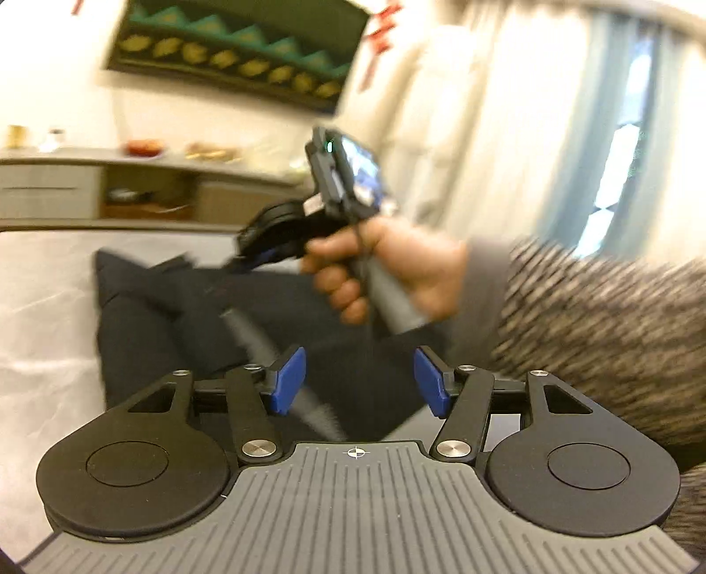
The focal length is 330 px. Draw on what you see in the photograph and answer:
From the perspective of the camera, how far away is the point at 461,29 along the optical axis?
1853mm

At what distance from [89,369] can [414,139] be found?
7.221 ft

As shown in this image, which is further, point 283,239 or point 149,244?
point 149,244

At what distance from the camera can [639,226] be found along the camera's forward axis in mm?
1525

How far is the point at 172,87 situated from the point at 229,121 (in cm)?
41.1

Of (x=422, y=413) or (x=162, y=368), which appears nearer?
(x=162, y=368)

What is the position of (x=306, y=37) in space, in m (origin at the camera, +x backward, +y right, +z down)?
(-1.524, -0.301, -1.388)

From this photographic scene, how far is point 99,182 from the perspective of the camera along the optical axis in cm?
107.3

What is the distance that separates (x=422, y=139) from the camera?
2040 mm

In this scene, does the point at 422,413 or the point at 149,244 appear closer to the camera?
the point at 422,413

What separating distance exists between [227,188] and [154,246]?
1126 mm

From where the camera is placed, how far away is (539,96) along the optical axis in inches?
68.45

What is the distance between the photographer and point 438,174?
7.242 feet

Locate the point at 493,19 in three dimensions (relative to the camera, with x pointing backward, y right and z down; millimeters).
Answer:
(-1842, 1051, -2034)

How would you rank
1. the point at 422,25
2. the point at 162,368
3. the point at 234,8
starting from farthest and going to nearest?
1. the point at 422,25
2. the point at 234,8
3. the point at 162,368

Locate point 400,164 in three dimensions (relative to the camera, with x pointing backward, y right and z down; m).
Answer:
(-2.151, 0.281, -0.775)

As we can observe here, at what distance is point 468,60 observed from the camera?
6.260ft

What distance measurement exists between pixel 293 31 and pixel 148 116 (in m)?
0.925

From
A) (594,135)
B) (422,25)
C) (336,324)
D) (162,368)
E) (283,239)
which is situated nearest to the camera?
(162,368)

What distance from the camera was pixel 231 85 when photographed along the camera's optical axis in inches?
57.65

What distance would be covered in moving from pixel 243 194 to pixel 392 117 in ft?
4.502

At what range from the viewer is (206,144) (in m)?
1.620

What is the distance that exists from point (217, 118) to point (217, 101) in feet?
0.324
